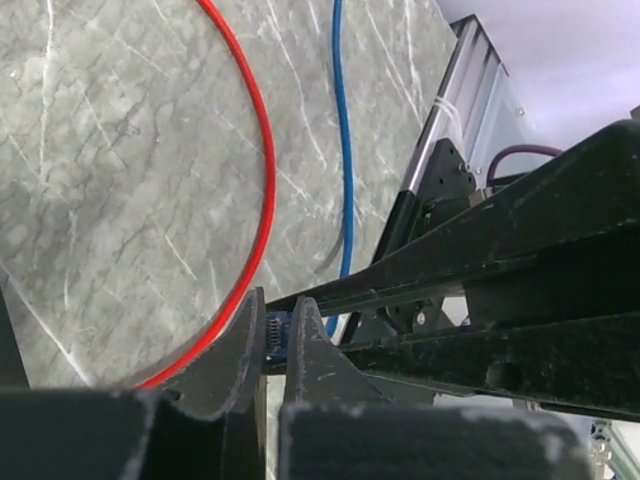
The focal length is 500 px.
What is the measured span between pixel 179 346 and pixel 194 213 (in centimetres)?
7.4

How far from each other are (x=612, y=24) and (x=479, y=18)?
0.450ft

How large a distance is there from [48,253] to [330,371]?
0.614ft

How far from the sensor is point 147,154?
266mm

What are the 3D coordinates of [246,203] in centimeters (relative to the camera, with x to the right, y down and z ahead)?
(-4.6, -2.3, 31.1)

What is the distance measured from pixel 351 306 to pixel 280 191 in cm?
19.3

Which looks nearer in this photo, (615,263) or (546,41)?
(615,263)

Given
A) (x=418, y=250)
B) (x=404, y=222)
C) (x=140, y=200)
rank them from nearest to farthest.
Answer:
(x=418, y=250), (x=140, y=200), (x=404, y=222)

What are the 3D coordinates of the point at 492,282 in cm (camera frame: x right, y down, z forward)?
(4.6, 1.1, 13.3)

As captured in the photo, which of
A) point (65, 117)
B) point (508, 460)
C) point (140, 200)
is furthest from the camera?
point (140, 200)

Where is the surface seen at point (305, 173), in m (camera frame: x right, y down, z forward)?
(-0.010, -0.047, 0.351)

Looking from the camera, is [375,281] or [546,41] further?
[546,41]

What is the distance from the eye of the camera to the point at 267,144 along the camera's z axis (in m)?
0.32

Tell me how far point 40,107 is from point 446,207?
30.6 cm

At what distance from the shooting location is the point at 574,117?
638 millimetres

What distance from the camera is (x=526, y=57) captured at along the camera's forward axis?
59.8 centimetres

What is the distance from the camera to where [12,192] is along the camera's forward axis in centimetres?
21.7

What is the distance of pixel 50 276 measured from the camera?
22.4cm

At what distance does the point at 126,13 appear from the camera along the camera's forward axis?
267 millimetres

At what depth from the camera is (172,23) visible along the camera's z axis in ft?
0.94

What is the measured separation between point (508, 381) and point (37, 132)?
0.22m

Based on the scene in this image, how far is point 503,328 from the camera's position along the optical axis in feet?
0.40

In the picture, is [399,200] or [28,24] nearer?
[28,24]
